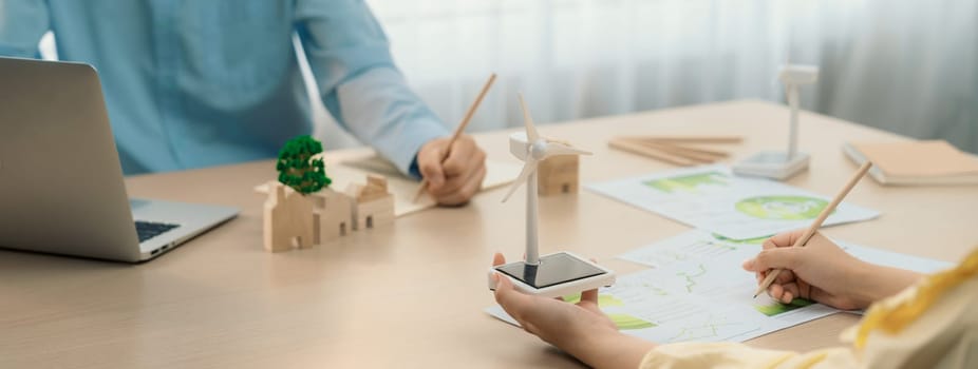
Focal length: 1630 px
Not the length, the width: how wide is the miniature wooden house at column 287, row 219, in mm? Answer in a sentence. Edge to edge, the miniature wooden house at column 287, row 219 spans 46 millimetres.
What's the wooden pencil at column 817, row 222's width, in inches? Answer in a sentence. A grasp on the wooden pencil at column 817, row 222 requires a jaw opening of about 0.3 inches.
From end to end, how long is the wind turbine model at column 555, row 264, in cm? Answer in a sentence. The physical length of the wind turbine model at column 555, row 264 comes to roughly 17.0 centimetres.
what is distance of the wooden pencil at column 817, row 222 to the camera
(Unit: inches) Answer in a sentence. In this image, the depth of the wooden pencil at column 817, row 222 is roughly 54.0 inches.
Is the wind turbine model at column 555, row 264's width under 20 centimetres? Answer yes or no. yes
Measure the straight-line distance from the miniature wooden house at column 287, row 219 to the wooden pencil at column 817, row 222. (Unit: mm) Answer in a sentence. The miniature wooden house at column 287, row 219 and the wooden pencil at column 817, row 222 are 489 millimetres apart.
